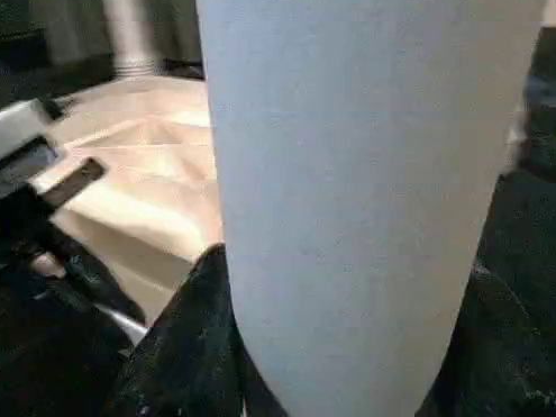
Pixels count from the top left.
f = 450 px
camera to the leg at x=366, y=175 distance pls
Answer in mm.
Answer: Approx. 48 millimetres.
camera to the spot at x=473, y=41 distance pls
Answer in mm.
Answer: Approx. 43 millimetres.
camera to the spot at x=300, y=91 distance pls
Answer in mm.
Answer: Approx. 45 millimetres.
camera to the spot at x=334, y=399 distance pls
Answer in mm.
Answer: Approx. 66 millimetres.
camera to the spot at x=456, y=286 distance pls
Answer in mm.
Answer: Approx. 62 millimetres.
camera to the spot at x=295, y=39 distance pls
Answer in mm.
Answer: Approx. 43 millimetres.
